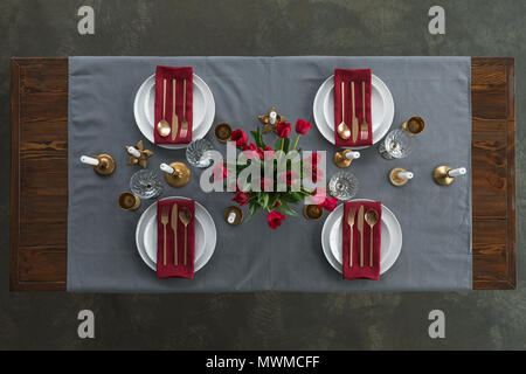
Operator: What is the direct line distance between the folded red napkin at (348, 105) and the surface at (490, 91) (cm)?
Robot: The Euclidean distance from the folded red napkin at (348, 105) to the surface at (490, 91) measures 53 cm.
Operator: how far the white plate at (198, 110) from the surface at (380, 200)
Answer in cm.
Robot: The distance separating the white plate at (198, 110) and the surface at (380, 200) is roughly 71 cm.
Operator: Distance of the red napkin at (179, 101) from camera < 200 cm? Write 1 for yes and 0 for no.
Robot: 1
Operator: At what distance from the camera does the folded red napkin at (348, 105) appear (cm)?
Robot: In this image, the depth of the folded red napkin at (348, 105) is roughly 138 cm.
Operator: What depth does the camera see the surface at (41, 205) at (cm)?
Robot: The distance from the camera to the surface at (41, 205) is 142 cm.
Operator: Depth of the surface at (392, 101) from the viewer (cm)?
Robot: Relative to the camera, the surface at (392, 101) sits at a depth of 139 cm.
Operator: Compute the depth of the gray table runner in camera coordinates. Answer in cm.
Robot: From the lens, the gray table runner is about 141 cm away.
